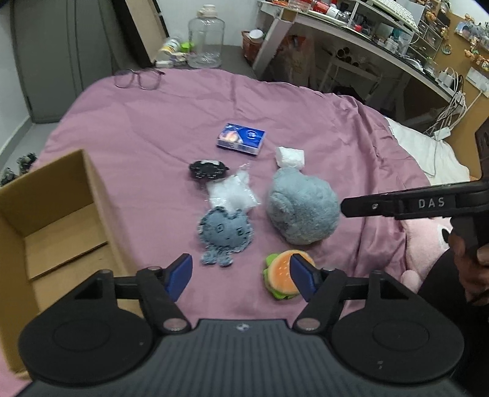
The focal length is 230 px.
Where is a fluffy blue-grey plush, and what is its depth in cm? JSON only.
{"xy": [303, 207], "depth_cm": 23.6}
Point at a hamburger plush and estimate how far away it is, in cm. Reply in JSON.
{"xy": [279, 283], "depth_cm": 22.4}
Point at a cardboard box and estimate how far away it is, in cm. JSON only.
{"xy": [58, 216], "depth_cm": 23.6}
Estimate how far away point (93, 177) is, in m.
0.19
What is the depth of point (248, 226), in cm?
27.0
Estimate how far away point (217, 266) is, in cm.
25.5
